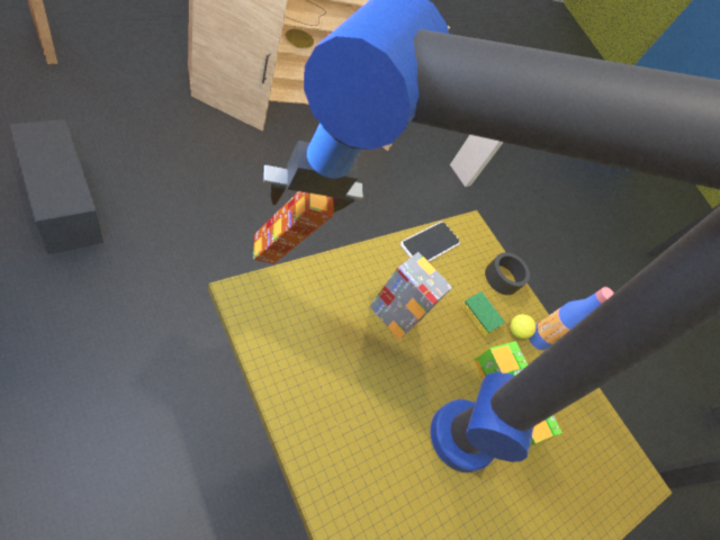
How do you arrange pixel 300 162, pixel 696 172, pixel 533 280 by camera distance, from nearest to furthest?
pixel 696 172
pixel 300 162
pixel 533 280

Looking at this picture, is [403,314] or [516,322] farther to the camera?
[516,322]

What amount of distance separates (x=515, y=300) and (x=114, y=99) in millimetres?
2101

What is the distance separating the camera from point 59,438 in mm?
1497

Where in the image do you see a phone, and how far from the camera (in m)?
(431, 242), 1.188 m

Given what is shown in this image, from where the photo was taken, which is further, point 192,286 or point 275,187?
point 192,286

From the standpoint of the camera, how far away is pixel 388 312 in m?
1.000

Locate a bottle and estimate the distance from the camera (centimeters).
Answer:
(566, 318), 102.5 centimeters

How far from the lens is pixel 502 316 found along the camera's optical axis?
3.757 ft

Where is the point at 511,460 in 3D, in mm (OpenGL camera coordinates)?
(257, -324, -804)

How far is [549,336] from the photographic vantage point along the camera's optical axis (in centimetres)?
108.0

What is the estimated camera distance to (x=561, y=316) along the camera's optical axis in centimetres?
103.6

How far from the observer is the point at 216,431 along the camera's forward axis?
5.412 feet

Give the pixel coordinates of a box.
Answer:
(410, 295)

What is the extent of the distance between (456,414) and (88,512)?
1203 millimetres

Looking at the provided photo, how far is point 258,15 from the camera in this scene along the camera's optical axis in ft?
6.494

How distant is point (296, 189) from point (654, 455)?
2331 mm

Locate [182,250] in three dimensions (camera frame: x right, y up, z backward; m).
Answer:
(-0.736, 0.082, -1.968)

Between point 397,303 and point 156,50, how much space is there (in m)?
2.309

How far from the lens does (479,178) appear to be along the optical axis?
2.809 metres
